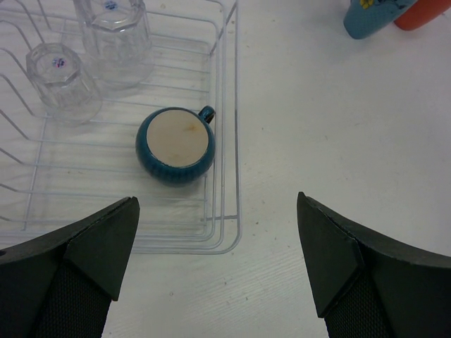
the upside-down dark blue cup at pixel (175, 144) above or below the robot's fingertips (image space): Above.
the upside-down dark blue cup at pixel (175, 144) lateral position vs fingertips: 0.045 metres to the left.
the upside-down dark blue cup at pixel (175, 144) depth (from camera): 0.272 metres.
